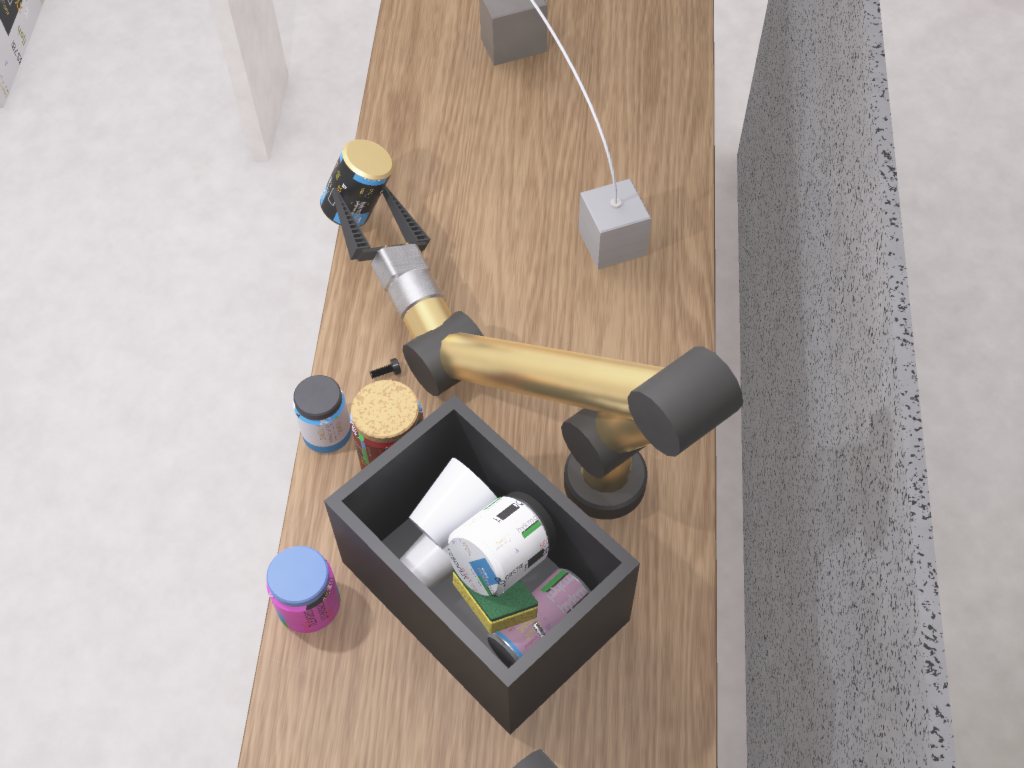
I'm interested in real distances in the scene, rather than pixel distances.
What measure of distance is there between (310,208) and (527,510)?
5.364 feet

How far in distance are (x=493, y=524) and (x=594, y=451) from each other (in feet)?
0.49

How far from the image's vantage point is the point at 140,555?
2493 mm

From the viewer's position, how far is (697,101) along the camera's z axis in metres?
2.00

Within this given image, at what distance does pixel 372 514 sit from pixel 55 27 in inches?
87.67

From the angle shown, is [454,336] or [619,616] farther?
[454,336]

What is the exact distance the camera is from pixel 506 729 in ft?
4.88

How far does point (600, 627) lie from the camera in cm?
147.5

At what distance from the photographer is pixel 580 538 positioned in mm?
1470

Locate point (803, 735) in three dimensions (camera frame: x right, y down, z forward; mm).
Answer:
(397, 479, 1767)

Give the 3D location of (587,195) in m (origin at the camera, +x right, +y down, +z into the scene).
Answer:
(0.105, -0.261, 1.796)

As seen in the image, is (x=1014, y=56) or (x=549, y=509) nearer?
(x=549, y=509)

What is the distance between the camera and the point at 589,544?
1.46 meters

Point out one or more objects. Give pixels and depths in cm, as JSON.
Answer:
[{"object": "jar", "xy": [501, 543], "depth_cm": 143.2}]

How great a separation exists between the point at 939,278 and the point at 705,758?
64.93 inches

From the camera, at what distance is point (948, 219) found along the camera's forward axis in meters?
2.90

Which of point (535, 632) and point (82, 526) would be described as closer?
point (535, 632)

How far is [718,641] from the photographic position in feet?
7.84
